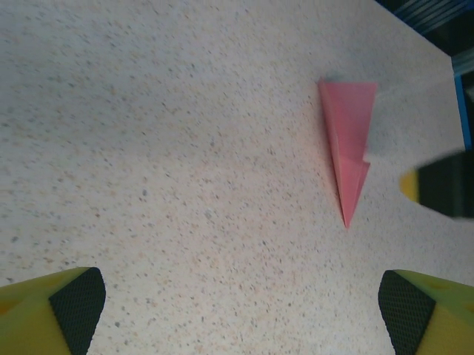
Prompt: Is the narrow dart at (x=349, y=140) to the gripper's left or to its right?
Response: right

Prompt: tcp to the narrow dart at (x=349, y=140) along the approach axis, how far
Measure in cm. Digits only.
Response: 29.4

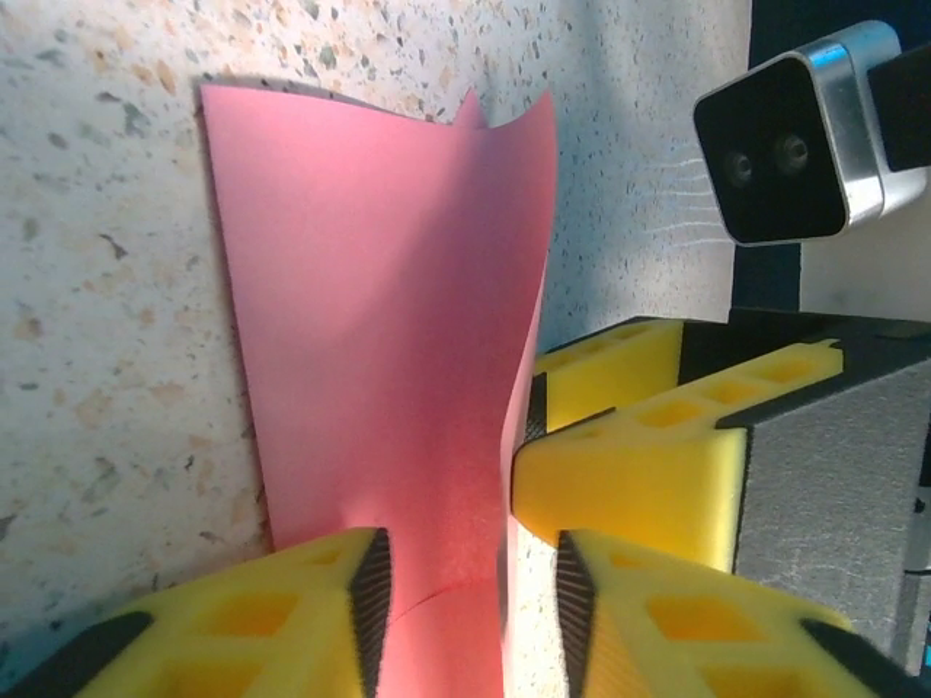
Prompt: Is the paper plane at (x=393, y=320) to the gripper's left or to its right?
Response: left

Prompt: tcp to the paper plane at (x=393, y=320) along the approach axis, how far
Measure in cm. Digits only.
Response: 3.2

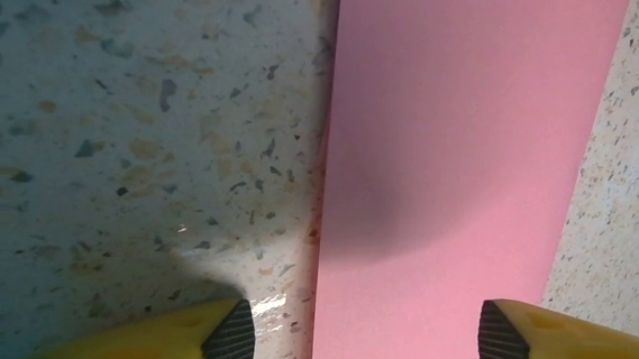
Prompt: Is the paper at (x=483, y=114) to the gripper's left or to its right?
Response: right

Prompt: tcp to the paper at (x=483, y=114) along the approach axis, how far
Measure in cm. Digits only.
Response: 3.6

